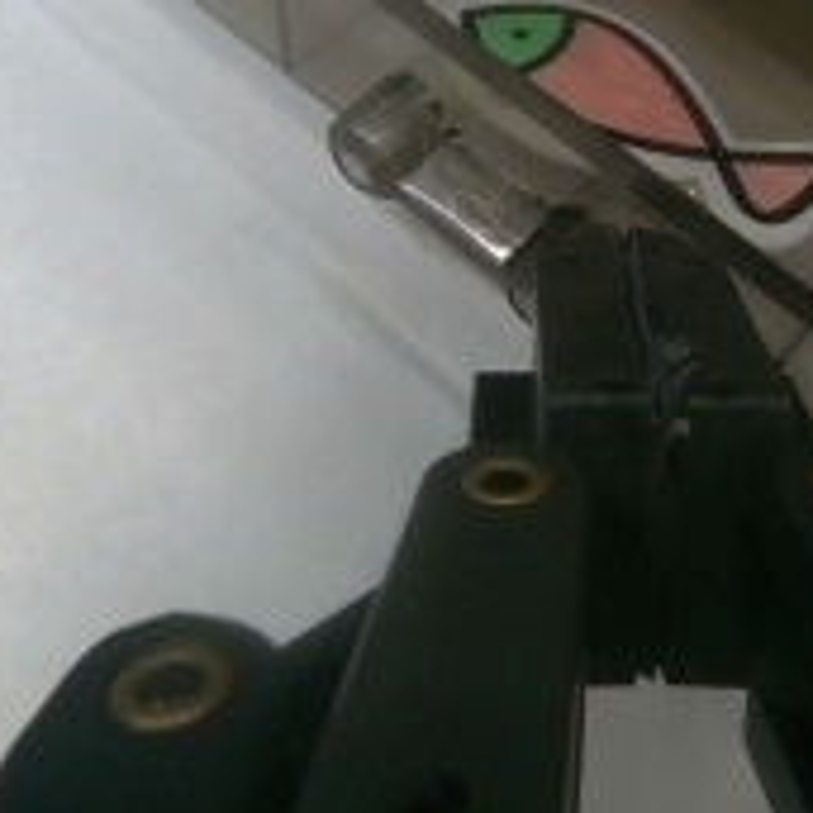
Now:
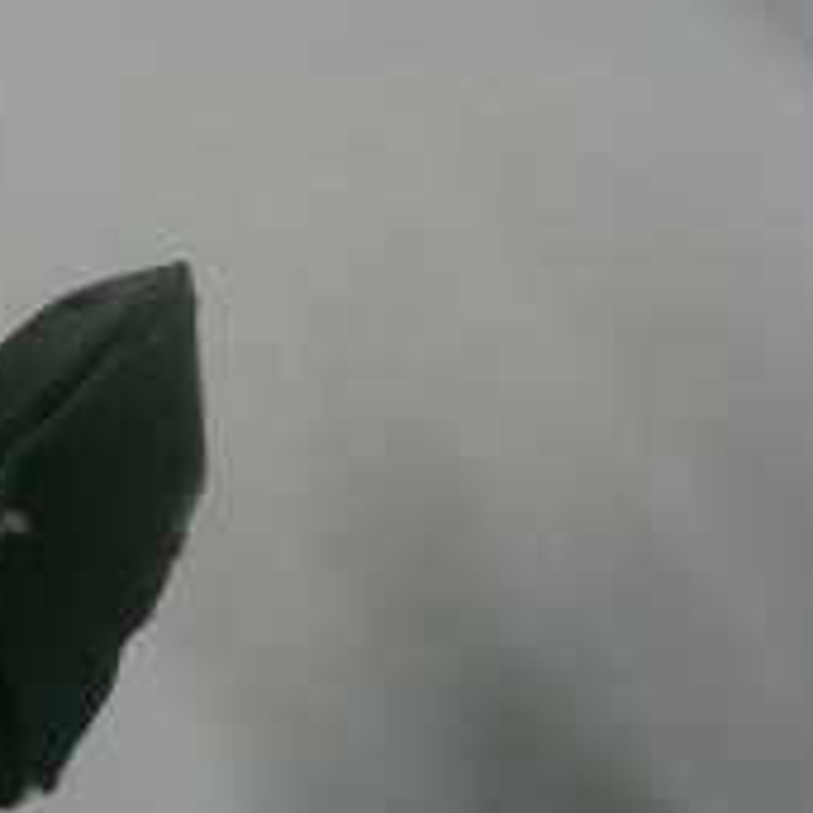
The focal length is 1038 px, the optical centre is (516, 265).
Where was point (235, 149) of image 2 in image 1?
out of view
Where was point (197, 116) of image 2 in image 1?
out of view
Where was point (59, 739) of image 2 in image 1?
on the gripper
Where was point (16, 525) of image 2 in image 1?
on the gripper
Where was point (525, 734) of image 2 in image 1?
out of view
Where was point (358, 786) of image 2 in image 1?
out of view
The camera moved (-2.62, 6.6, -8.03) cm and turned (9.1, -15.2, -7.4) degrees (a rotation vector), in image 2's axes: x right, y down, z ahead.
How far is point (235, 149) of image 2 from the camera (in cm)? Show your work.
In image 1: out of view, so can't triangulate
Depth ≈ 19.5 cm
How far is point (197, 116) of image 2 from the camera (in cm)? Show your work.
In image 1: out of view, so can't triangulate
Depth ≈ 20.2 cm
